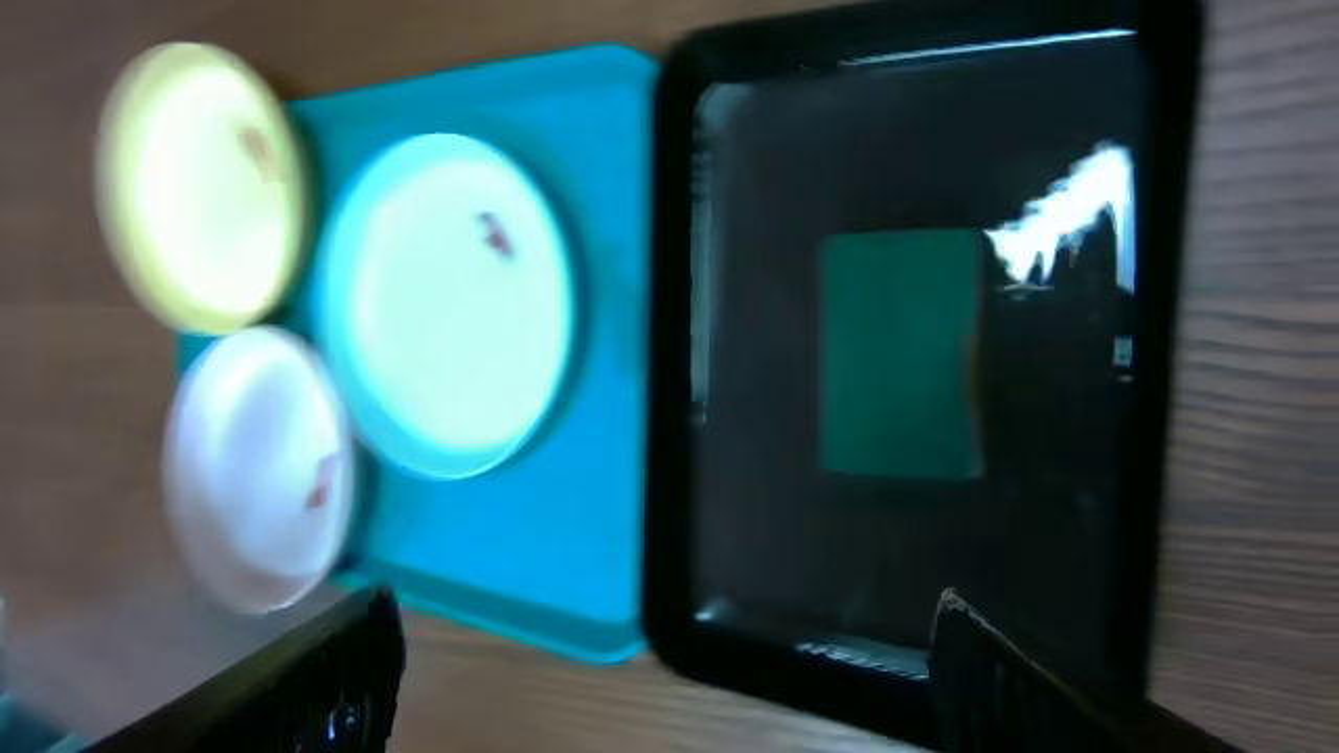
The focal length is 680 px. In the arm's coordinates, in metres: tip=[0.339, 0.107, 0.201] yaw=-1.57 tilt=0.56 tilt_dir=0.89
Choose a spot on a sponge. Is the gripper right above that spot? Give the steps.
Sponge: pixel (900, 358)
Spot straight below the gripper: (878, 429)
Offset right in the image ≈ 0.007 m
Offset up in the image ≈ 0.027 m
Image right, in the arm's axes = (cos(yaw), sin(yaw)) = (cos(-1.57), sin(-1.57)) = (0.001, -1.000)
Image up, in the arm's axes = (-sin(yaw), cos(yaw)) = (1.000, 0.001)
Move = offset right × image right + offset up × image up = 0.007 × (0.001, -1.000) + 0.027 × (1.000, 0.001) = (0.027, -0.007) m
Target = tip + move = (0.339, 0.107) + (0.027, -0.007) = (0.366, 0.100) m
Distance to move = √(0.027² + (-0.007)²) = 0.028 m
Lined up (within 0.02 m)? 0.028 ≥ 0.02, so no
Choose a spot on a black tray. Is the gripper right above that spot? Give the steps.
Black tray: pixel (681, 314)
Spot straight below the gripper: (878, 429)
Offset right in the image ≈ -0.091 m
Offset up in the image ≈ 0.043 m
Image right, in the arm's axes = (cos(yaw), sin(yaw)) = (cos(-1.57), sin(-1.57)) = (0.001, -1.000)
Image up, in the arm's axes = (-sin(yaw), cos(yaw)) = (1.000, 0.001)
Move = offset right × image right + offset up × image up = -0.091 × (0.001, -1.000) + 0.043 × (1.000, 0.001) = (0.043, 0.091) m
Target = tip + move = (0.339, 0.107) + (0.043, 0.091) = (0.382, 0.198) m
Distance to move = √(0.043² + 0.091²) = 0.101 m
Lined up (within 0.02 m)? 0.101 ≥ 0.02, so no
